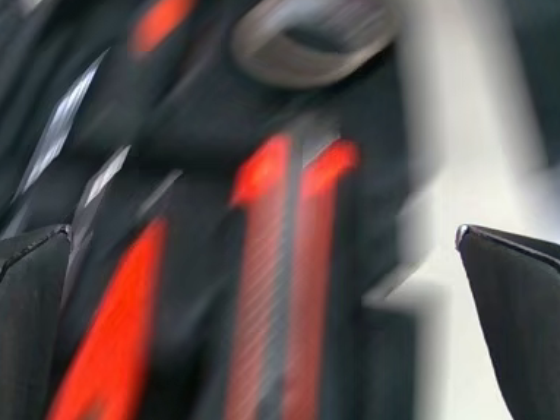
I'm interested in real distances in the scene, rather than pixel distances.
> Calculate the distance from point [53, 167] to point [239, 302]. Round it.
They're about 0.08 m apart.
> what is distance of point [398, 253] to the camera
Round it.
I'd estimate 0.16 m.
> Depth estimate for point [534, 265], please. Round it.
Roughly 0.08 m from the viewpoint.
